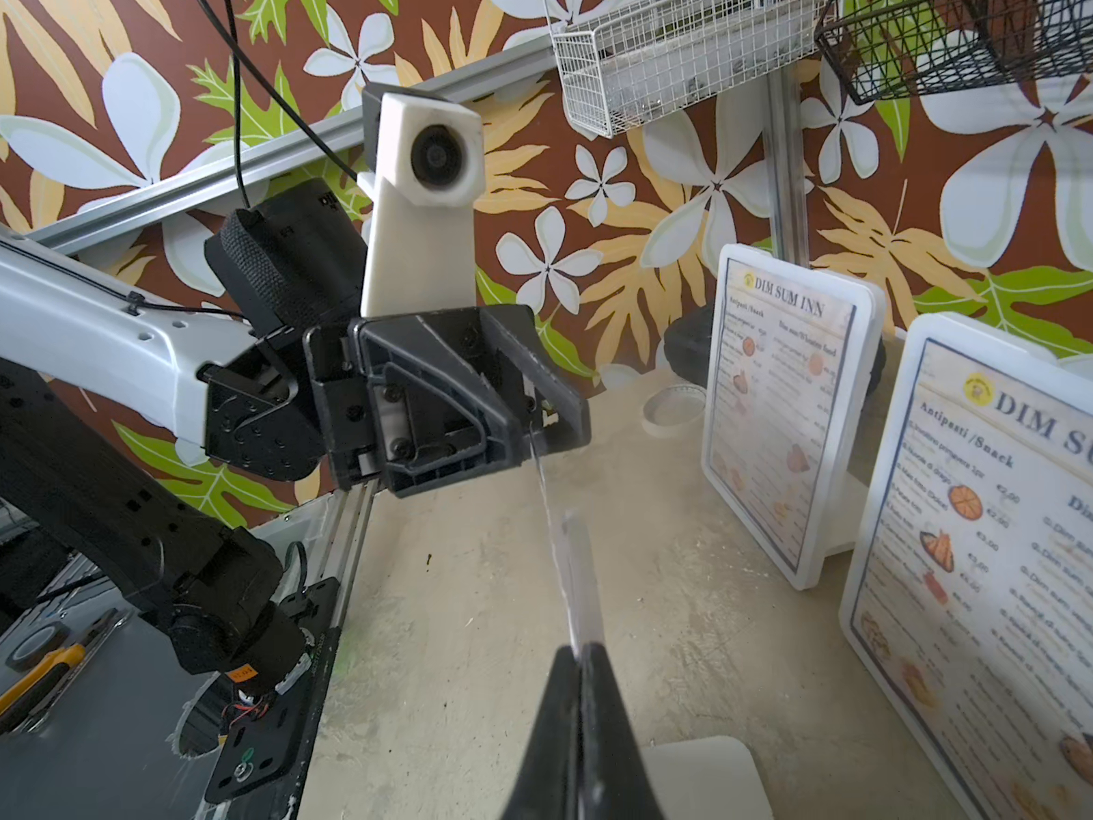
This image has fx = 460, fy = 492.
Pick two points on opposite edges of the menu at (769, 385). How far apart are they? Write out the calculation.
Actual size ≈ 19.7 cm
Edge pixels: (744, 514), (791, 280)
Size in the image = √((791 - 744)² + (514 - 280)²) = 239 px
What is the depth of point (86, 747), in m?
0.467
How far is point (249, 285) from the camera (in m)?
0.237
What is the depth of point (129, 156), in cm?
49.2
